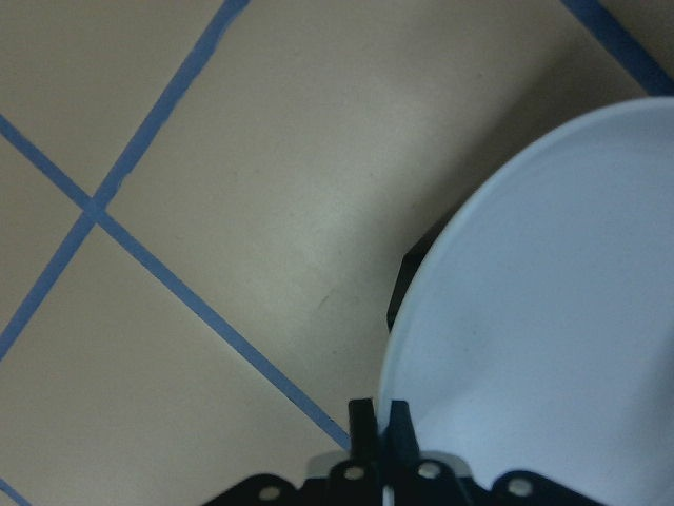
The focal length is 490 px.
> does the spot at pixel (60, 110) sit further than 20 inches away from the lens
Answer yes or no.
no
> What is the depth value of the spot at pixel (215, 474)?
31.2 centimetres
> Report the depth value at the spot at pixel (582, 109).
21.2 centimetres
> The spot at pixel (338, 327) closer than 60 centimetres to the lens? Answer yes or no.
yes
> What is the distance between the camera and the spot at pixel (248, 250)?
26.3 centimetres
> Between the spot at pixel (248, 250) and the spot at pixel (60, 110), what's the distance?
12.6 centimetres
